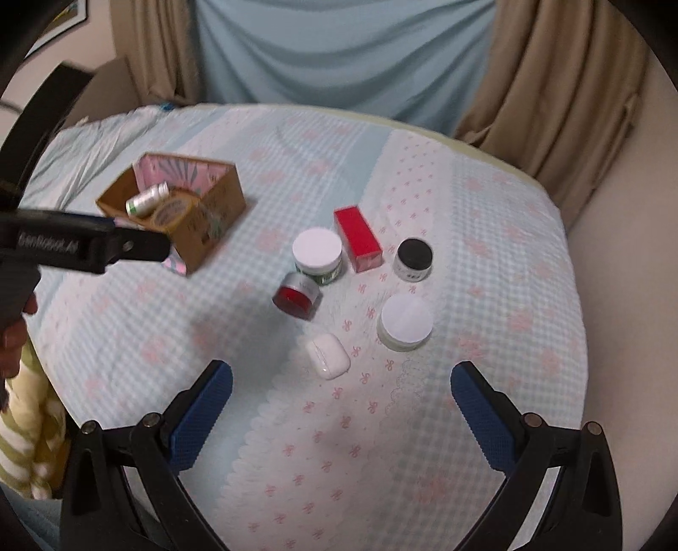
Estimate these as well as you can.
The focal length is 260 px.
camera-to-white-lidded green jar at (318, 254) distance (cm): 33
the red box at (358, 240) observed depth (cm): 36
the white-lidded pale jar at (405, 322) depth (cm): 30
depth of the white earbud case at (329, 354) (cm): 31
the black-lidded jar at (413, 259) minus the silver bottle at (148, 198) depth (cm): -6
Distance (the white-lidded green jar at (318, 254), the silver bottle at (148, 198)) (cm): 40
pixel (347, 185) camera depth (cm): 48
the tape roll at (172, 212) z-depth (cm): 42
